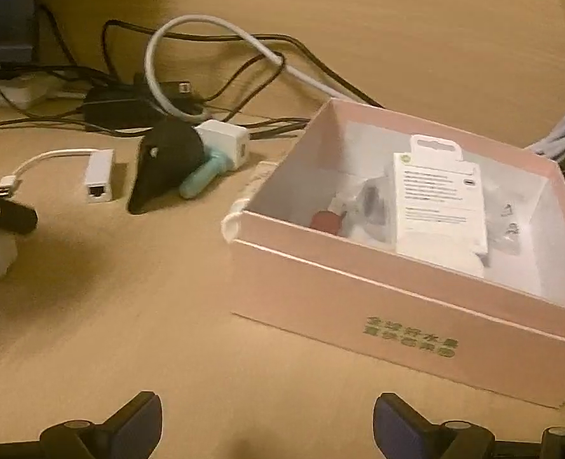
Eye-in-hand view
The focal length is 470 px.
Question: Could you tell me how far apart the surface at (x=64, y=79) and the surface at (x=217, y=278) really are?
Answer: approximately 0.406 meters

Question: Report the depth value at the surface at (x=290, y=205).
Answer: approximately 0.300 meters

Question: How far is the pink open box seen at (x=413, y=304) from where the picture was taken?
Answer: approximately 0.217 meters

